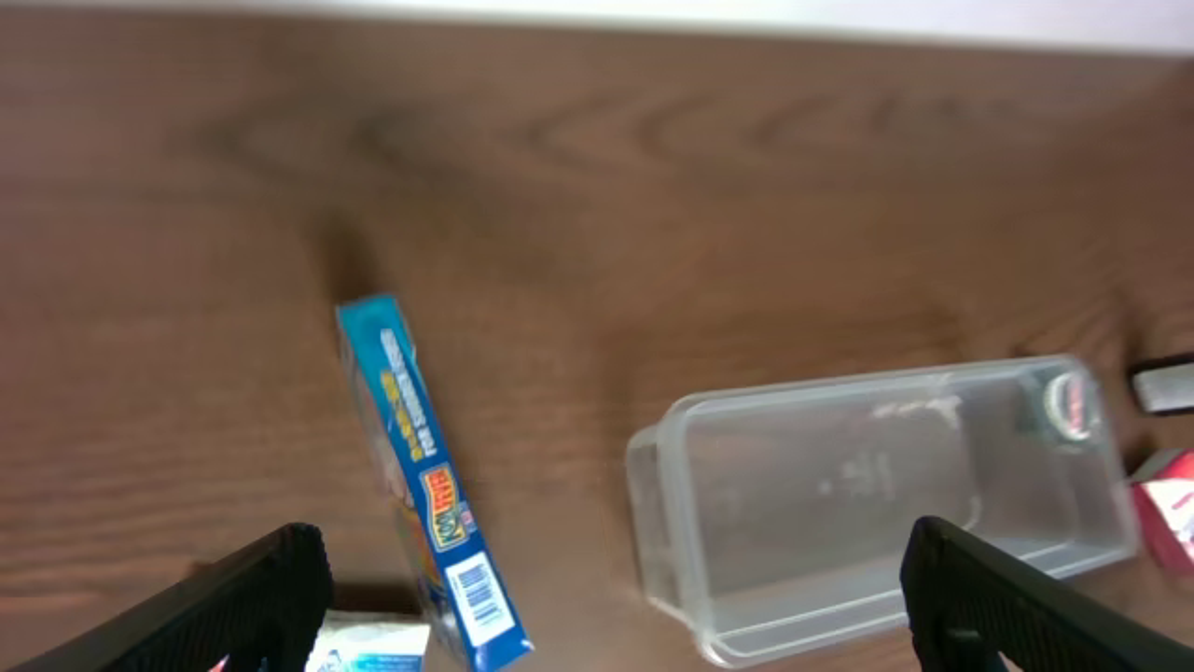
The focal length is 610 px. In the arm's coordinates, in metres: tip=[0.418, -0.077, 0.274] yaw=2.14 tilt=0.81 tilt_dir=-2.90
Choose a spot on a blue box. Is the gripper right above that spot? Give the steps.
Blue box: pixel (420, 475)
Spot straight below the gripper: (464, 531)
Offset right in the image: about -0.020 m
Offset up in the image: about 0.022 m
Image right, in the arm's axes = (cos(yaw), sin(yaw)) = (cos(2.14), sin(2.14)) = (-0.539, 0.842)
Image up, in the arm's axes = (-sin(yaw), cos(yaw)) = (-0.842, -0.539)
Move = offset right * image right + offset up * image up = -0.020 * (-0.539, 0.842) + 0.022 * (-0.842, -0.539) = (-0.008, -0.029) m
Target = tip + move = (0.418, -0.077) + (-0.008, -0.029) = (0.410, -0.106) m
Length of the move = sqrt((-0.008)^2 + (-0.029)^2) = 0.030 m
Lined up (within 0.02 m)? 0.030 >= 0.02, so no
